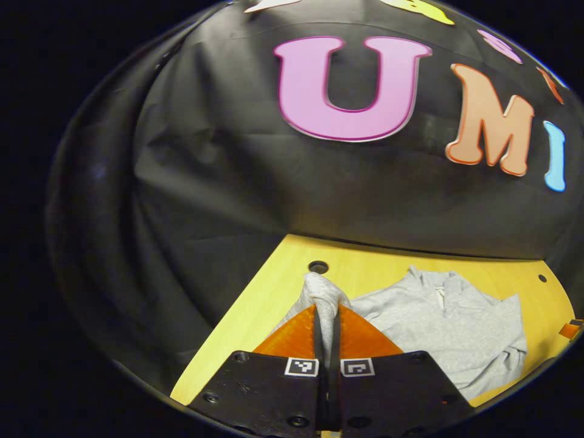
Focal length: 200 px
[request] Depth check: is the spot at <471, 298> in front of the spot at <399, 247> from the camera's point of view?
[reply] Yes.
[request] How far is the spot at <312, 106> from where the picture was taken?
[reply] 335 mm.
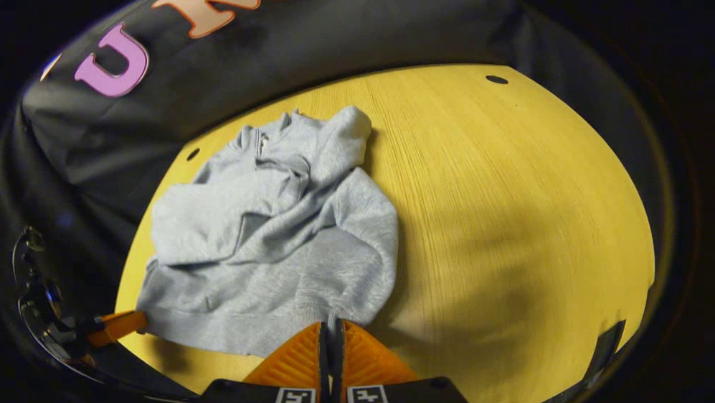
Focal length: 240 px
[request] Depth check: is the spot at <233, 95> in front of the spot at <427, 307> from the camera's point of view?
[reply] No.
[request] How far is the spot at <226, 131> from where the picture was taken?
[reply] 547 mm.
